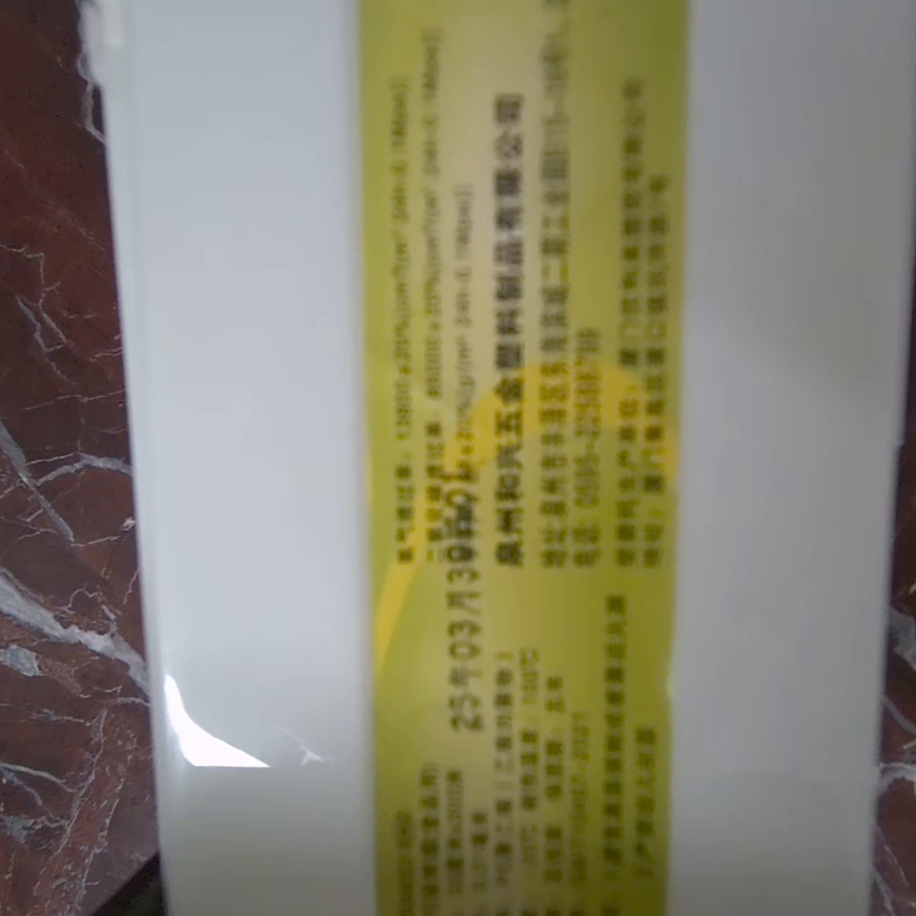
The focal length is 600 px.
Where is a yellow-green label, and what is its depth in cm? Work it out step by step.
Position in the image: (524, 106)
Edge pixels: (372, 518), (675, 518)
Size in pixels = 675 − 372 = 303 px
Physical size ≈ 3.1 cm
Depth = focal length × physical size / size in pixels = 600 × 3.1 / 303 = 6.1 cm
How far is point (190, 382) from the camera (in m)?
0.060
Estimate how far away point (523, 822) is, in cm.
6.3
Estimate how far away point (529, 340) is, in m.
0.059
